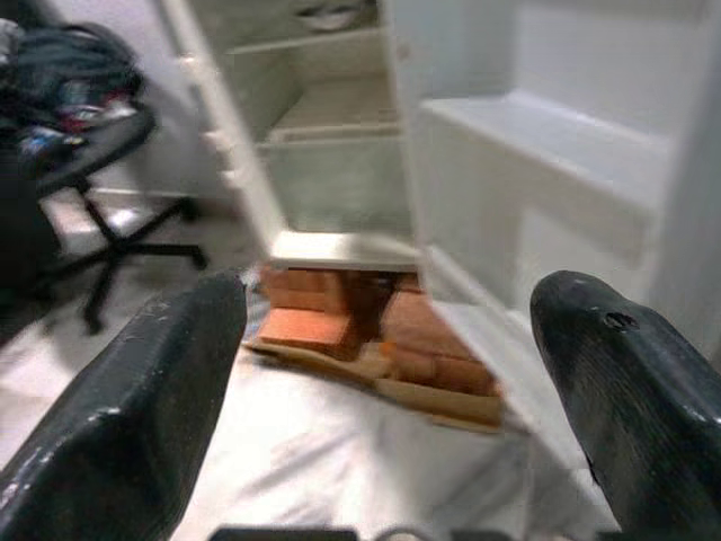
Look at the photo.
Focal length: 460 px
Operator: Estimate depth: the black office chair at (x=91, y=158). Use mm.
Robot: 1064
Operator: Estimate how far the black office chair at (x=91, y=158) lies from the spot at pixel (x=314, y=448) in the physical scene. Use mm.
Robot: 833
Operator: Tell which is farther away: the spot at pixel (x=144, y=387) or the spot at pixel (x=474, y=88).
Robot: spot at pixel (x=474, y=88)
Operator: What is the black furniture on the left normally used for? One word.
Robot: Sitting
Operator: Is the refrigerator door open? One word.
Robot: Yes
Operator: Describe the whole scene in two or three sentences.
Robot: An open white refrigerator with mostly bare shelves stands on reddish bricks, with flattened cardboard beneath them on a pale floor. To the left is a black office chair piled with dark, cluttered items. Two black gripper fingers reach in from the lower left and right.
